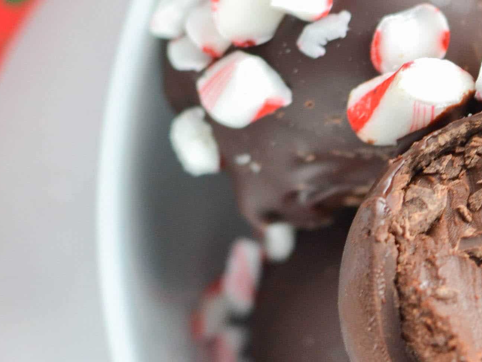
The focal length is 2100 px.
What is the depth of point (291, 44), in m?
0.180
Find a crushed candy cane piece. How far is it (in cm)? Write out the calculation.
Pixel: (407, 100)
Opposite edges: (349, 124), (469, 74)
Size in pixels = √((469 - 349)² + (124 - 74)²) = 130 px
Real size ≈ 1.0 cm
Distance = focal length × real size / size in pixels = 2100 × 1.0 / 130 = 16.2 cm
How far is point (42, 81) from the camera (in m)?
0.229
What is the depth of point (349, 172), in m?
0.181
